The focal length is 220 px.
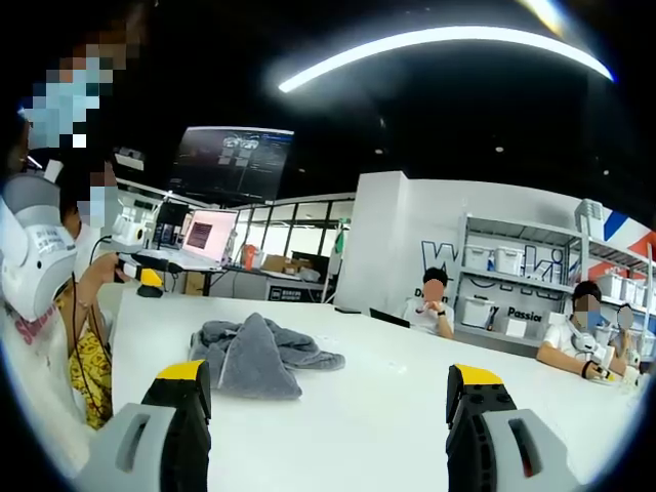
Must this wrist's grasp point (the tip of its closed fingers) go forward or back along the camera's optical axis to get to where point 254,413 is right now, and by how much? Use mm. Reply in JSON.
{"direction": "forward", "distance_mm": 109}

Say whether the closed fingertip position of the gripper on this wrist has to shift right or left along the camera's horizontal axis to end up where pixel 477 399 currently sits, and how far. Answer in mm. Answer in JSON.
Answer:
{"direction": "right", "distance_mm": 48}

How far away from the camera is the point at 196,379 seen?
3.01 inches

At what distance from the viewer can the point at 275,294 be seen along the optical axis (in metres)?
2.505

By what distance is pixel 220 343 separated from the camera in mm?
303

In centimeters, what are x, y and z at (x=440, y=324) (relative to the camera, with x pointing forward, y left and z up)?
(150.6, -87.8, -48.1)

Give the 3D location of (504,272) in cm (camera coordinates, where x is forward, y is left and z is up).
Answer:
(162.5, -174.4, -8.3)

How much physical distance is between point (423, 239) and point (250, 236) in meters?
4.634

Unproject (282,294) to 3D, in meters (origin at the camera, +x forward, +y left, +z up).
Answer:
(2.579, 0.575, -0.378)

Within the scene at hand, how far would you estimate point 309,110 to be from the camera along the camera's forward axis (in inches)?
97.00

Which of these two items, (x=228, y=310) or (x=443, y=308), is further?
(x=443, y=308)

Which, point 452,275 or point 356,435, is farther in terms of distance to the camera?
point 452,275

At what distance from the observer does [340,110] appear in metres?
2.386

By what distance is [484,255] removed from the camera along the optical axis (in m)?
1.898

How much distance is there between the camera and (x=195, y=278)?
2025 millimetres

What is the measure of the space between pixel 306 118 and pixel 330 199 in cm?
192.8

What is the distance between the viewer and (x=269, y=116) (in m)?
2.658

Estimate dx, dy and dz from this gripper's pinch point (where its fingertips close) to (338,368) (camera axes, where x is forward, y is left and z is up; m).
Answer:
(0.333, -0.010, -0.188)

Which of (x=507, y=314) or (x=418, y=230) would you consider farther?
(x=418, y=230)

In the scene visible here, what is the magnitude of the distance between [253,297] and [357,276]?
5.029 feet

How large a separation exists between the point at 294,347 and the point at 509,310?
293.9 centimetres

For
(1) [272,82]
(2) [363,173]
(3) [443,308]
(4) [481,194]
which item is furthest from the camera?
(2) [363,173]

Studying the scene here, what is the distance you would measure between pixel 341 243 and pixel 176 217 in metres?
2.678

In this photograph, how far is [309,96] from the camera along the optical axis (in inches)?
86.23

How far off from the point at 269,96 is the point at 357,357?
3183 millimetres

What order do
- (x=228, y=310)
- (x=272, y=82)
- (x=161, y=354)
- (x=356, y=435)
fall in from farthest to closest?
(x=272, y=82) > (x=228, y=310) > (x=161, y=354) > (x=356, y=435)

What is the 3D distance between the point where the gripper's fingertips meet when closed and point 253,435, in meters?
0.200
